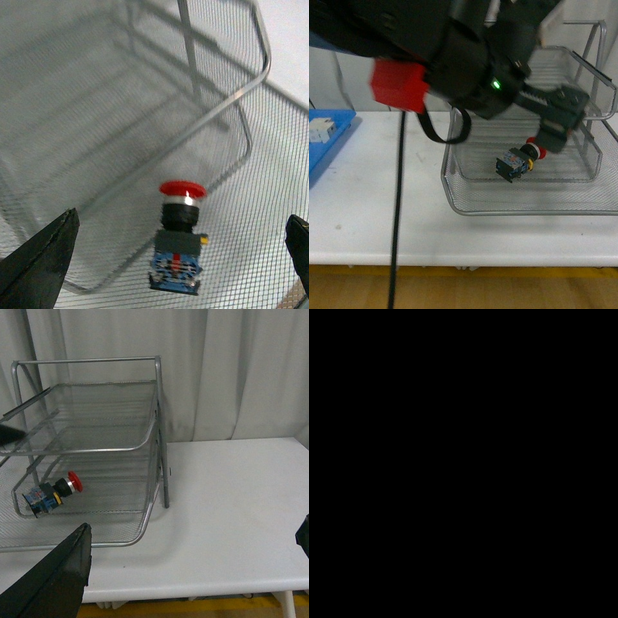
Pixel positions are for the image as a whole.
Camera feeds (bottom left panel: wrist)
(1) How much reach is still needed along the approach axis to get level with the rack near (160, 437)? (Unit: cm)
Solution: 36.8cm.
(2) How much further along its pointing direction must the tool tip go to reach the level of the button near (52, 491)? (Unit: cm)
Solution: 23.3cm.
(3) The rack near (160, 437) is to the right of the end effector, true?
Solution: Nope.
